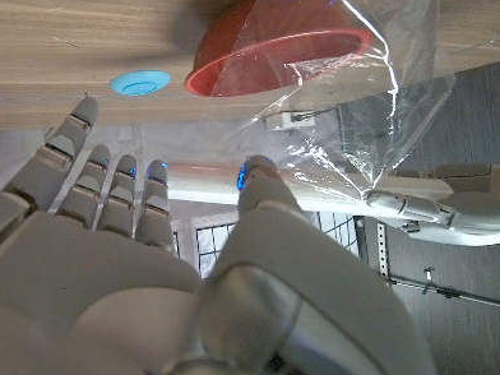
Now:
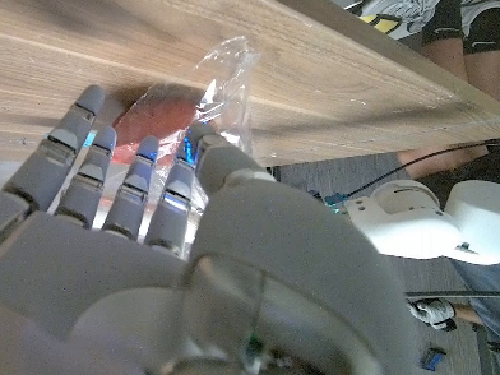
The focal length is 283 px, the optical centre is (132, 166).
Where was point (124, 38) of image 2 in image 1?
out of view
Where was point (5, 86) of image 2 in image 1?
[78, 2]
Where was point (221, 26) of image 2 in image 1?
out of view
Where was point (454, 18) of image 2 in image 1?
out of view
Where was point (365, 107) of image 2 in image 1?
out of view
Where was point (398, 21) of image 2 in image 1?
out of view
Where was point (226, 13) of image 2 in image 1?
out of view
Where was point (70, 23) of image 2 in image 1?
out of view
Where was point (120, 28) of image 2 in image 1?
out of view
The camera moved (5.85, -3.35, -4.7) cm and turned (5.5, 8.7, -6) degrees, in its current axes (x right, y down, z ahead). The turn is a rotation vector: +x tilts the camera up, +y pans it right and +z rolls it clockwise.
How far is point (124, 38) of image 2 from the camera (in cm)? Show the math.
Same point in image 1: out of view, so can't triangulate
Estimated depth ~ 20.2 cm
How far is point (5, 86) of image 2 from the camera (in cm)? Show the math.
Same point in image 1: (78, 2)
Lens distortion: small, but non-square pixels can throw off triangulation
Estimated depth ~ 28.2 cm
